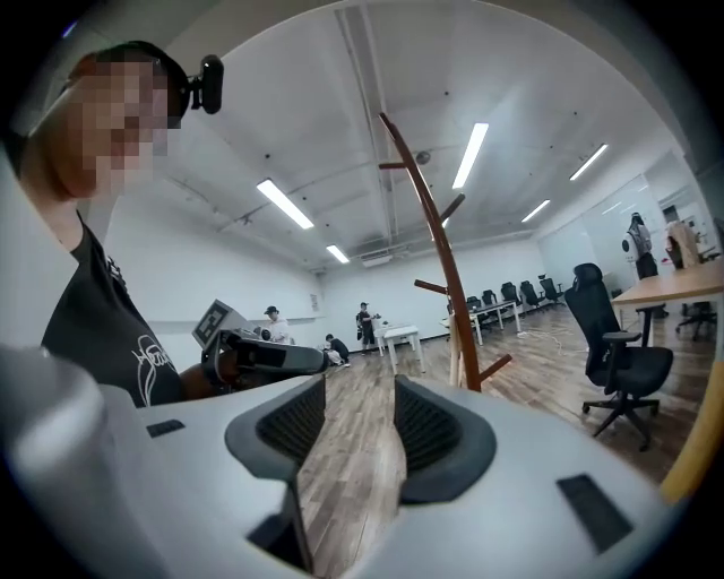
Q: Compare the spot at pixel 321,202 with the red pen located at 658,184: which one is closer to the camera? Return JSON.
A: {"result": null}
Q: Where in the image do you see the rack, and how far from the camera (in feet)? Return JSON.
A: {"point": [436, 214], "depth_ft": 1.3}
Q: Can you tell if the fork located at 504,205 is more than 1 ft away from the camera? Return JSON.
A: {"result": null}
